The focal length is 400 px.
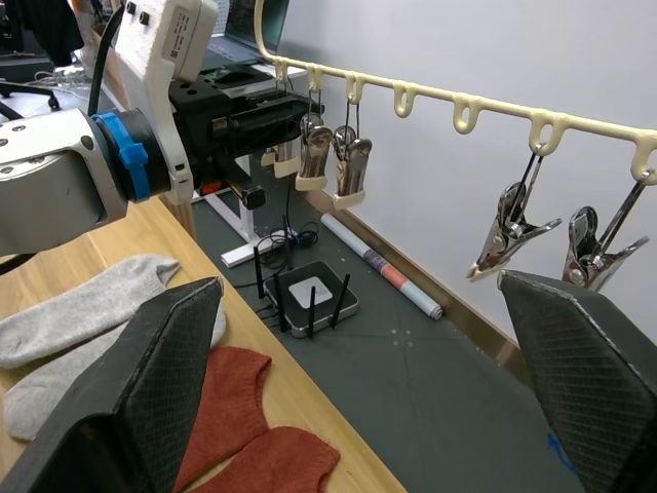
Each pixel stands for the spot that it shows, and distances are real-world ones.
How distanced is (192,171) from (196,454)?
0.21 metres

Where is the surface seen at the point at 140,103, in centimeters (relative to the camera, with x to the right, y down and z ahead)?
(-10.2, -7.6, 21.6)

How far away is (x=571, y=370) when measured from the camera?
3.00 inches

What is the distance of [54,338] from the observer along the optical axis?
0.35m

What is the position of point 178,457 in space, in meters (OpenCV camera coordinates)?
(-0.029, 0.041, 0.075)

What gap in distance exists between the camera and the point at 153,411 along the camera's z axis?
2.59 inches

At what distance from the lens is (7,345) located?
35.1cm

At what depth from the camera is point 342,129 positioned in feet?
0.76

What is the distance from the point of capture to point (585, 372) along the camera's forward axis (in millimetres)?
72

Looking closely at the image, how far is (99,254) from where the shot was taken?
1.537 ft

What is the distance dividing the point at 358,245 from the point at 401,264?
16.9 centimetres

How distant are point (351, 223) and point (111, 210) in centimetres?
130.9

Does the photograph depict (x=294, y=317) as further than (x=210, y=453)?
Yes

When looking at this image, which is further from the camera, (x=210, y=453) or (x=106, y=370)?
(x=210, y=453)

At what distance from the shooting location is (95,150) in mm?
198

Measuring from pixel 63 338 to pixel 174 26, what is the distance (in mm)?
304

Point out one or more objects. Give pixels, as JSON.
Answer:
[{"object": "small antenna box", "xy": [307, 292]}]

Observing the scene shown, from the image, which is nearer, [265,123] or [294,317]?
[265,123]
